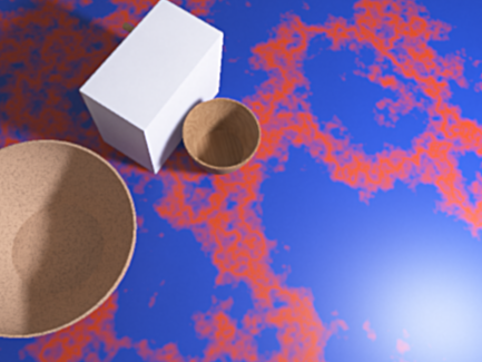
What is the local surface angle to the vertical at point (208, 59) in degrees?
around 1°
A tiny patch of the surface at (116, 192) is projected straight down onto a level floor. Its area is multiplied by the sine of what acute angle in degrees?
around 24°
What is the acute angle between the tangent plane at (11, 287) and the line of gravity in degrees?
around 41°
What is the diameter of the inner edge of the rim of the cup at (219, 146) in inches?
around 2.6 inches
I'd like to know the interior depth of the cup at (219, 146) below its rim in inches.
around 1.7 inches
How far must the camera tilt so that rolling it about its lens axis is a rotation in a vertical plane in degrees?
around 70°
